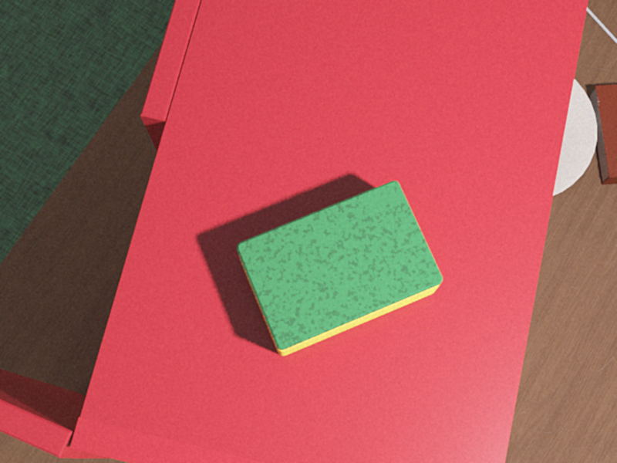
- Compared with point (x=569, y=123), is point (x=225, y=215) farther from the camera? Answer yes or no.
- no
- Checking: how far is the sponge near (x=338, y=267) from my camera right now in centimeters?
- 45.0cm
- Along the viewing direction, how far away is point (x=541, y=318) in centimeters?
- 112.0cm
